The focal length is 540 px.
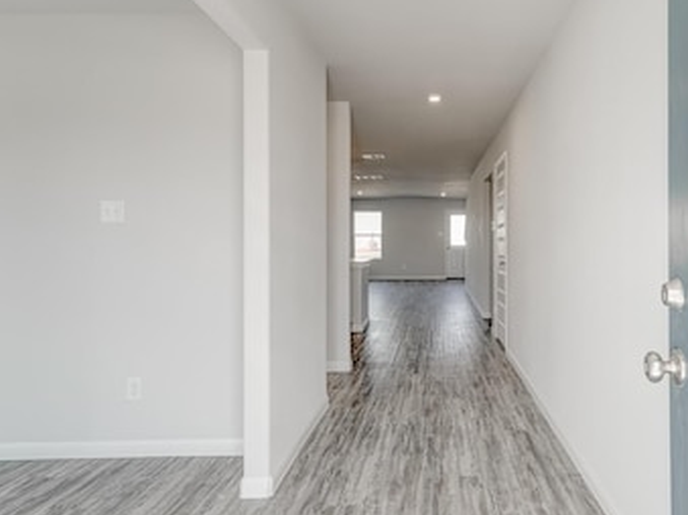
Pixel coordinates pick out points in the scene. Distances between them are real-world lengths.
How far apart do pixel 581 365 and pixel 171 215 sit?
2.37m

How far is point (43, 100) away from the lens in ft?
11.0

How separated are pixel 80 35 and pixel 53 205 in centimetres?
95

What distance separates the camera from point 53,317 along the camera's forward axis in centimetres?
337

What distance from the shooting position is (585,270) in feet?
7.91

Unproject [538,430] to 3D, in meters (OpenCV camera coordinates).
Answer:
(1.22, 1.08, 3.19)

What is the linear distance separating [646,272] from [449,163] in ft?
22.3

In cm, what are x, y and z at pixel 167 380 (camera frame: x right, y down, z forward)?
(-93, 68, 328)

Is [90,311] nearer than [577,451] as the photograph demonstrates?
No

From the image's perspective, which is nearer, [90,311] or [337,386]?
[90,311]

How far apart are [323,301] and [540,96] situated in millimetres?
2060

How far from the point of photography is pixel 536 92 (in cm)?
358

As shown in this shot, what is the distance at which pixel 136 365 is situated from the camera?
331 centimetres

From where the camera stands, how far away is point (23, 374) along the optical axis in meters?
3.40

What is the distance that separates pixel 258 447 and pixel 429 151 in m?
5.29

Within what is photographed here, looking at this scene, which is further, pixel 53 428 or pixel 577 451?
pixel 53 428

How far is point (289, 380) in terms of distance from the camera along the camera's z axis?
3.06 metres

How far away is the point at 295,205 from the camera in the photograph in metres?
3.18

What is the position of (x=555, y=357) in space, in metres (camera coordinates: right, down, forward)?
(1.30, 0.62, 3.10)

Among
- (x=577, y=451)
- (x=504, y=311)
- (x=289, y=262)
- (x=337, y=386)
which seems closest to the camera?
(x=577, y=451)

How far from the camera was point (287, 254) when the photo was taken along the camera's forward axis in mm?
3019

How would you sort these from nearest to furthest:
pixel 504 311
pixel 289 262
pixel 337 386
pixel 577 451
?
pixel 577 451, pixel 289 262, pixel 337 386, pixel 504 311

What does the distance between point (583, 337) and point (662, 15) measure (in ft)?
4.95
